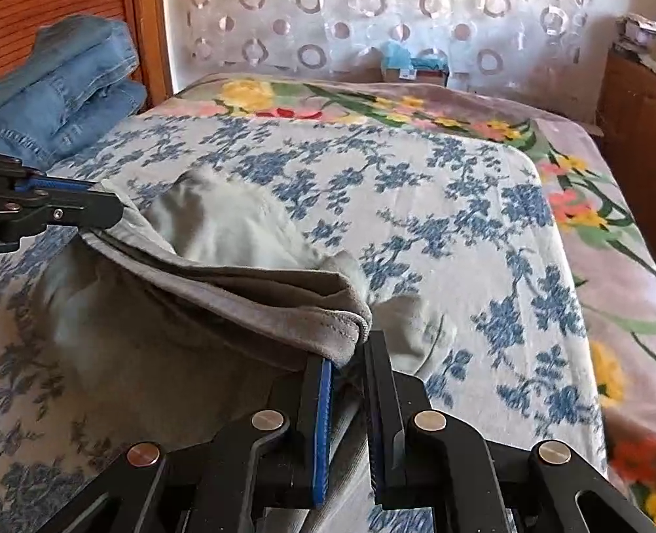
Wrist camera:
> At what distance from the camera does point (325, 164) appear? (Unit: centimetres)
36.8
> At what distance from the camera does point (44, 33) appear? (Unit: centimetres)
35.4
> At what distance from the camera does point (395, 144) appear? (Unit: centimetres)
39.8
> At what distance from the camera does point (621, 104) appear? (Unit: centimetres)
142.7
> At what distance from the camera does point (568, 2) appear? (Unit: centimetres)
140.5
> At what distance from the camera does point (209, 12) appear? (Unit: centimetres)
183.7
